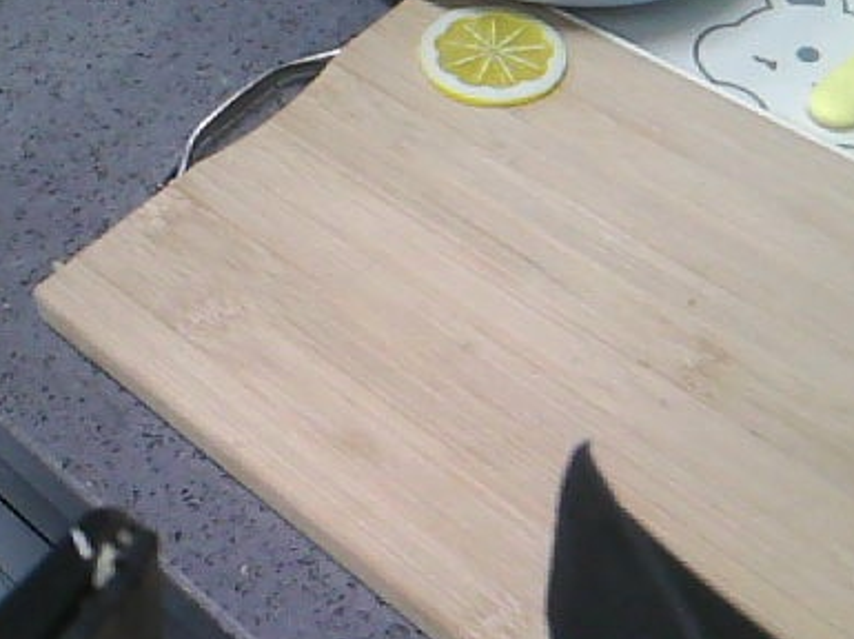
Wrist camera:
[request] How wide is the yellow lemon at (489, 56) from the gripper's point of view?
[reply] 0.058 meters
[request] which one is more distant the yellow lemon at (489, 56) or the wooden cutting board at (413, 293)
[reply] The yellow lemon
